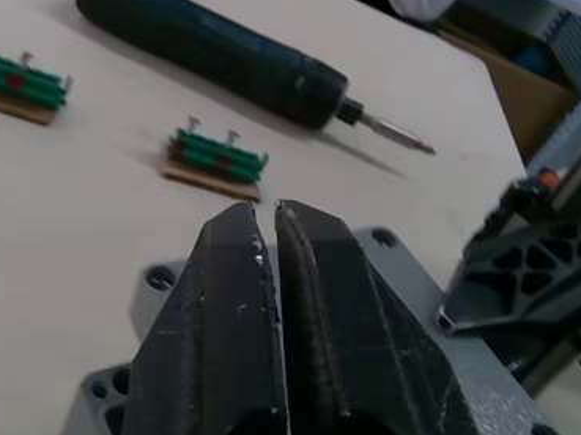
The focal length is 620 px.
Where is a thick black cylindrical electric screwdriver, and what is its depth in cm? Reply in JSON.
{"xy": [145, 14], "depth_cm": 35.9}
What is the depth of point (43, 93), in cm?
28.5
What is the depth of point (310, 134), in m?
0.37
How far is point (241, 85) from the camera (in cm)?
36.9
